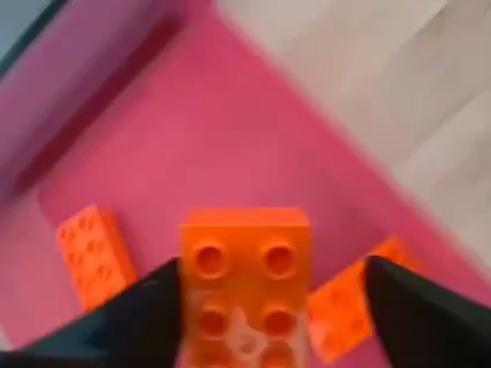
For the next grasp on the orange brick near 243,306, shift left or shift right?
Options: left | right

left

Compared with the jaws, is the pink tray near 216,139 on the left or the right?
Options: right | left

left

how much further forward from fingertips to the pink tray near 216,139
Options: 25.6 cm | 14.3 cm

14.3 cm

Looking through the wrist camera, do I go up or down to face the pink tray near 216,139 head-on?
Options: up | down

up

